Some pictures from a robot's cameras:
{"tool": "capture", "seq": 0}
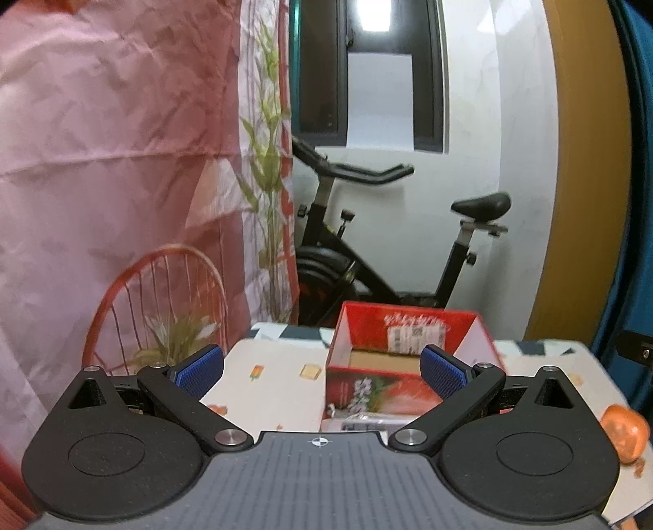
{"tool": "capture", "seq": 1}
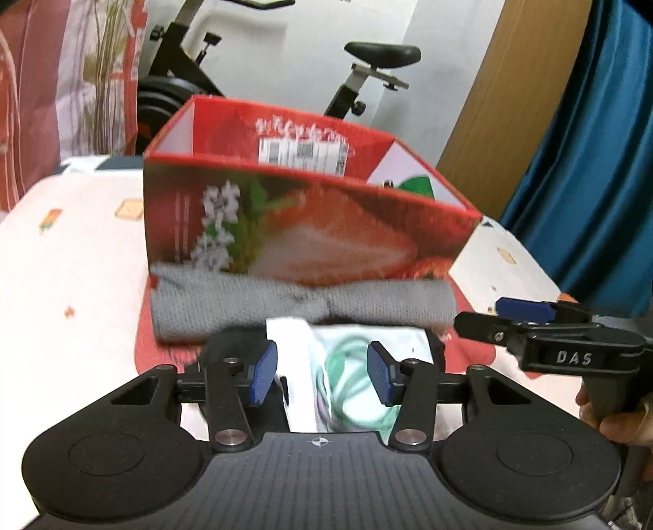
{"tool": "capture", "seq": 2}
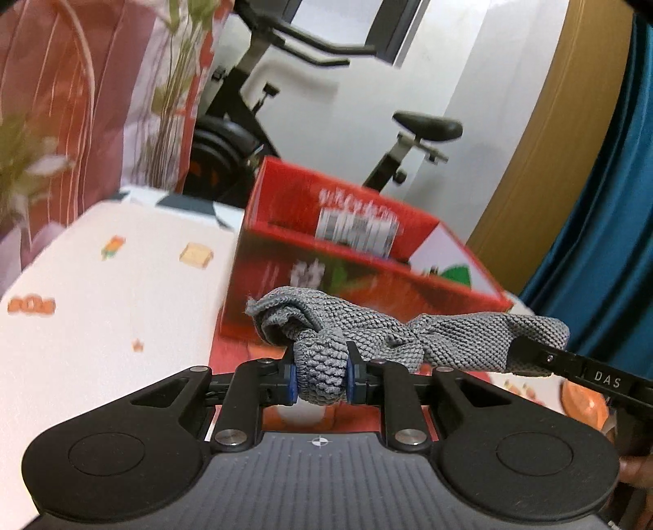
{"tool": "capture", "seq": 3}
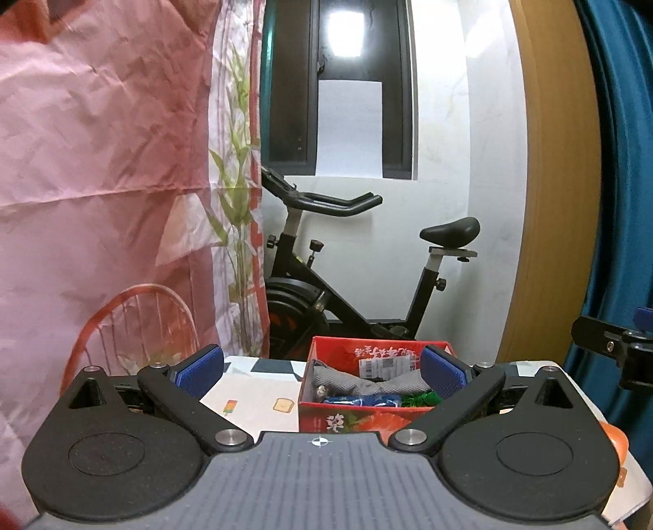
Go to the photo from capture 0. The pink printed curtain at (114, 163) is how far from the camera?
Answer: 11.8 in
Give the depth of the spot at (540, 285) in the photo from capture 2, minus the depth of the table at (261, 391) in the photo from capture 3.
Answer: 10.2 in
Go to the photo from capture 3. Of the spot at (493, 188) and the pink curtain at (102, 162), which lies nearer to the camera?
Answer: the pink curtain at (102, 162)
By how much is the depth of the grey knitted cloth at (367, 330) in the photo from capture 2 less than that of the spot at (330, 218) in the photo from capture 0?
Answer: 44.7 in
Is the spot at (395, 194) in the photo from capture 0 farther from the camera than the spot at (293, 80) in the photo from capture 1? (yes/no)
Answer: yes
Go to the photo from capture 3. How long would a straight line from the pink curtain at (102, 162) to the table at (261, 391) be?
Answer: 22.4 in
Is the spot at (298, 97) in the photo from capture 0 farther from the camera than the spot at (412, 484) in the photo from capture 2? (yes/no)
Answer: yes
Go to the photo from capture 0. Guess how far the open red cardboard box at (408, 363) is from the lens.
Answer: 25.7 in
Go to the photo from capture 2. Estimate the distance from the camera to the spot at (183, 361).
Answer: 9.9 in
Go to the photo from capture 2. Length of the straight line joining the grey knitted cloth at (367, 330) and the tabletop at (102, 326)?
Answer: 9.8 in
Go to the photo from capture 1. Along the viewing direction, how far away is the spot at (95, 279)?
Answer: 9.2 in
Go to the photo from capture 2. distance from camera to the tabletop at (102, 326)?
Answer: 9.3 in
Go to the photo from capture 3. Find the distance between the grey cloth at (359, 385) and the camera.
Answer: 21.8 in
